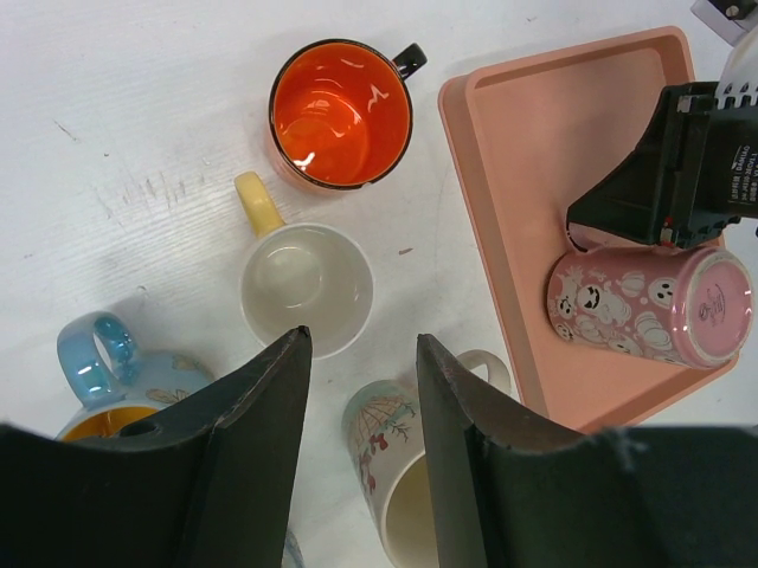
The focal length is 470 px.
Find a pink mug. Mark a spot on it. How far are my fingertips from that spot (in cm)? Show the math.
Where the fingertips would meet: pixel (360, 343), depth ≈ 14.9 cm
Pink mug: pixel (659, 304), depth ≈ 30.4 cm
Forward = object depth - fingertip depth = 30.4 - 14.9 = 15.5 cm
Right of the fingertips ≈ 19.1 cm
Down from the fingertips ≈ -0.7 cm
Total distance = √(forward² + right² + down²) = √(15.5² + 19.1² + (-0.7)²) = 24.6 cm
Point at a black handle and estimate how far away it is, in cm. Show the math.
Position in the image: (411, 58)
Opposite edges: (398, 70), (422, 50)
Apparent span = √((422 - 398)² + (70 - 50)²) = 31 px
Actual span ≈ 2.1 cm
Distance from the camera = focal length · actual span / apparent span = 470 · 2.1 / 31 = 31.8 cm
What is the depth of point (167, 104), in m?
0.325
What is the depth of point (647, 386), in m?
0.463
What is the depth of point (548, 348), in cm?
42.4
